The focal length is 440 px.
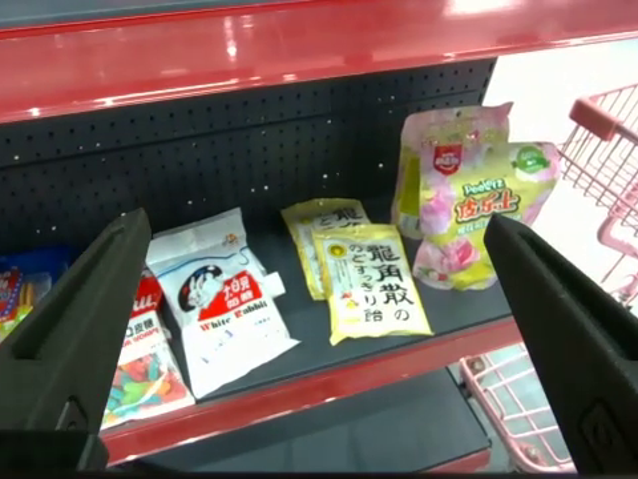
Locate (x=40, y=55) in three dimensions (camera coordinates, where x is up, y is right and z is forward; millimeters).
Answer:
(85, -129, 193)

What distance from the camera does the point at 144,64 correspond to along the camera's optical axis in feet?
0.681

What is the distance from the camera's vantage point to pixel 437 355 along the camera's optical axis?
57.7cm

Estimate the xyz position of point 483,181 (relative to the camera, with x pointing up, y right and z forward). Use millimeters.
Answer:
(69, 198, 545)

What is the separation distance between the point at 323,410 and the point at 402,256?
1.345 feet

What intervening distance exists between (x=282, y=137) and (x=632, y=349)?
1.882 ft

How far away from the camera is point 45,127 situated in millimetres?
499

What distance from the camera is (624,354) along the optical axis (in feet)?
0.291

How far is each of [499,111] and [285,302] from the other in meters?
0.387

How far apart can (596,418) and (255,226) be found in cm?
61.8

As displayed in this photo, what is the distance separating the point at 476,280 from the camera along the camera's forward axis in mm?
612

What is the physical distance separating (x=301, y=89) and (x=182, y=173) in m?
0.200

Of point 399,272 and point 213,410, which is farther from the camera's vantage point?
point 399,272

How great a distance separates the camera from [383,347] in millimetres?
547

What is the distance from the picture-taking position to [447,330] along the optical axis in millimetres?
578

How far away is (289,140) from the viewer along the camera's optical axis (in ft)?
2.071

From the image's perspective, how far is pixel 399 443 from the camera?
2.769 ft

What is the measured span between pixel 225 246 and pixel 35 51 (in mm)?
408

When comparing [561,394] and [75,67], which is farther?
[75,67]

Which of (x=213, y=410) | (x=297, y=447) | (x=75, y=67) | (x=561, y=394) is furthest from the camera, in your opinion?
(x=297, y=447)

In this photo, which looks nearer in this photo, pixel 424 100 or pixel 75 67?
pixel 75 67

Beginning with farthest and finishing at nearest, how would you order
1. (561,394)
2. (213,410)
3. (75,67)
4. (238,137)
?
(238,137), (213,410), (75,67), (561,394)

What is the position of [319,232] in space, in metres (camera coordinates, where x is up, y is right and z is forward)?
(0.010, 0.000, 0.653)
